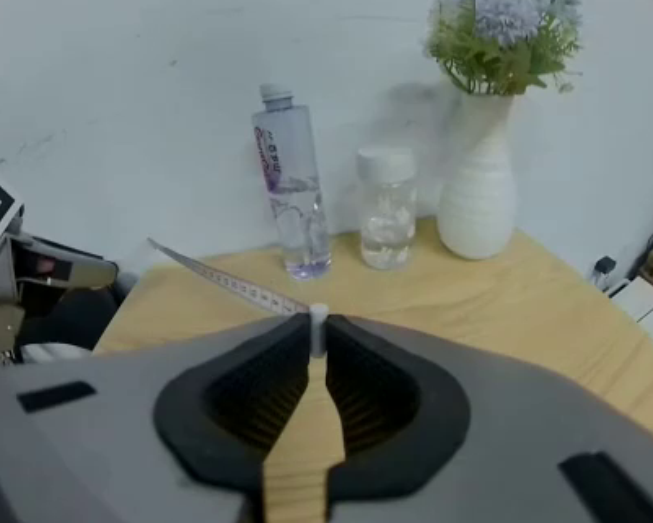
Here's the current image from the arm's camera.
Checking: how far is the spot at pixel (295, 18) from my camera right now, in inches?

8.0

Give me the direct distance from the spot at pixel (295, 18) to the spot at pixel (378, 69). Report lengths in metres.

0.127

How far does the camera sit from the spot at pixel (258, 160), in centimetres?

30.6

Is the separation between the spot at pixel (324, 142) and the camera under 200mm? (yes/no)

no

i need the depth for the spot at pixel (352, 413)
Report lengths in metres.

0.101

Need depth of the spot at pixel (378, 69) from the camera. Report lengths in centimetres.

25.3

